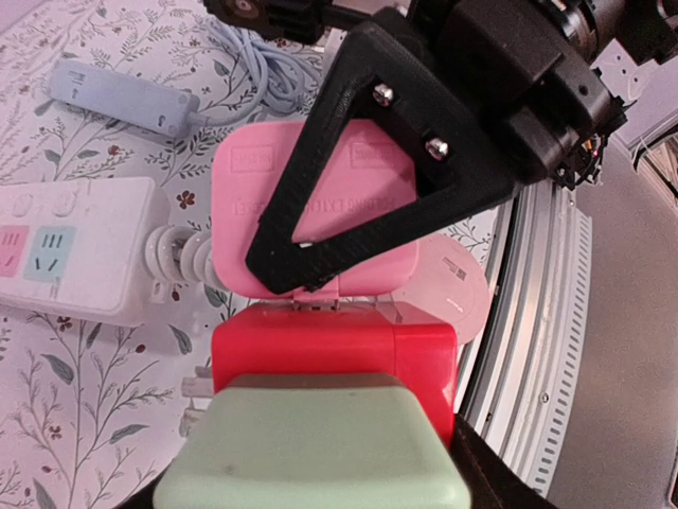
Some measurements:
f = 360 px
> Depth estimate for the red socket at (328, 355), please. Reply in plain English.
0.077 m.
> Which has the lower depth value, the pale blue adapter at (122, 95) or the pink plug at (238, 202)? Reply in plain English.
That would be the pink plug.
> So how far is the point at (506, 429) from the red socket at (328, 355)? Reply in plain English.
roughly 0.305 m
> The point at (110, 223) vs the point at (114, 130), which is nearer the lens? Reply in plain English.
It looks like the point at (110, 223) is nearer.
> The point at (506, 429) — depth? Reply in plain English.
Depth: 0.288 m.
